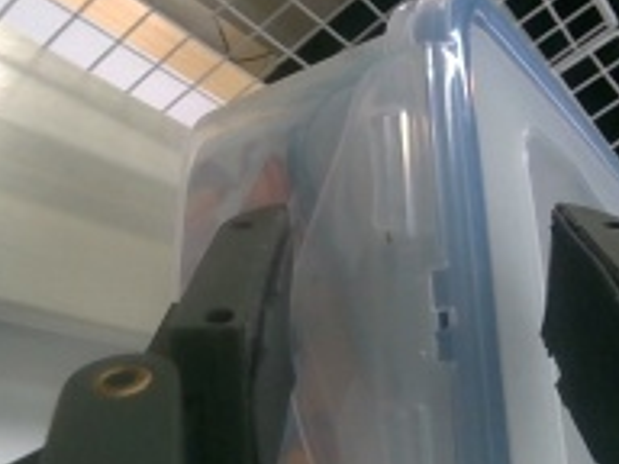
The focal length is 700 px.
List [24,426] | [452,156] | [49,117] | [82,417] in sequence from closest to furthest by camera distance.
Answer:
[82,417]
[452,156]
[24,426]
[49,117]

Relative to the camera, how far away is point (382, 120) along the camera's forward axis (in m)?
0.10

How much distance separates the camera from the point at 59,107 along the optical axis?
13.09 inches

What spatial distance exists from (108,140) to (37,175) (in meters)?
0.06

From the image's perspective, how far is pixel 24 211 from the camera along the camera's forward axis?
0.918 feet

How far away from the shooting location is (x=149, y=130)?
384 millimetres

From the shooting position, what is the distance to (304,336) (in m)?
0.10

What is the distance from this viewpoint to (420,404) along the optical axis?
0.08m

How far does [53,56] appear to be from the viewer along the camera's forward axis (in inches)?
13.72

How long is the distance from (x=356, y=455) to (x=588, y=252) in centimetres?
3.9

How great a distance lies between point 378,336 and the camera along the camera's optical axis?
0.288 ft

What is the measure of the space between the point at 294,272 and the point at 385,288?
17 millimetres

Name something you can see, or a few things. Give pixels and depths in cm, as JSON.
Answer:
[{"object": "lid", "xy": [478, 233], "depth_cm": 8.6}]

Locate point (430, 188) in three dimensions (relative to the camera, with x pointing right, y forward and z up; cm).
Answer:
(1.5, 8.8, 0.6)

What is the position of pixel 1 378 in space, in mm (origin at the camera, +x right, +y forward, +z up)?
(-104, 245, -50)

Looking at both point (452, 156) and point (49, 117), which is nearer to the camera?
point (452, 156)

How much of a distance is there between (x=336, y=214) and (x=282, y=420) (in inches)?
1.12
